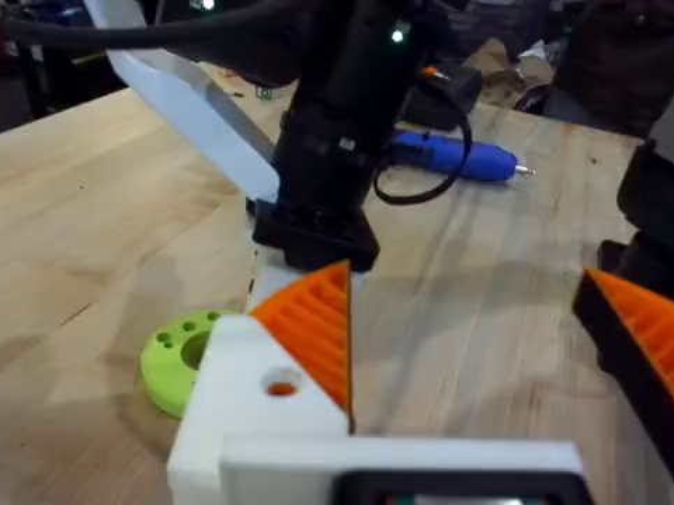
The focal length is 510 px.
point (2,305) distance to camera - 15.7 in
spatial distance point (402,265) to point (392,45) - 11.3 in
closest to lens, point (372,61) or point (402,265) - point (372,61)
point (79,264) farther than point (392,45) by - 8.7 in
distance from camera to point (125,481) - 11.5 in
point (9,244) distance from lens - 18.1 in
